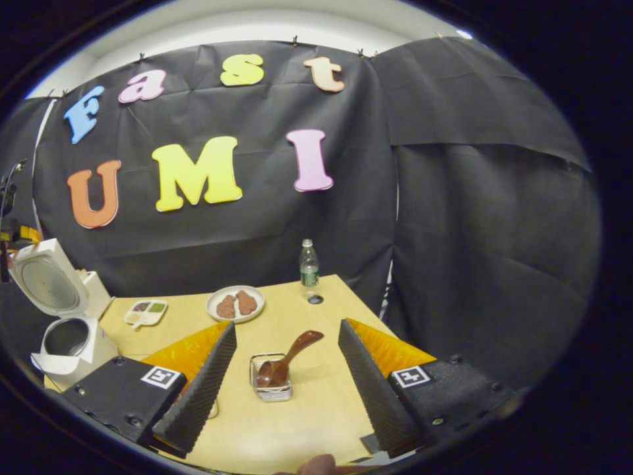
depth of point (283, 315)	596 millimeters
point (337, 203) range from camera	934 millimeters
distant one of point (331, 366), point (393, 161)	point (393, 161)
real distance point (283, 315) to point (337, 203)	585 millimeters
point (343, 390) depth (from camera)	322 millimeters
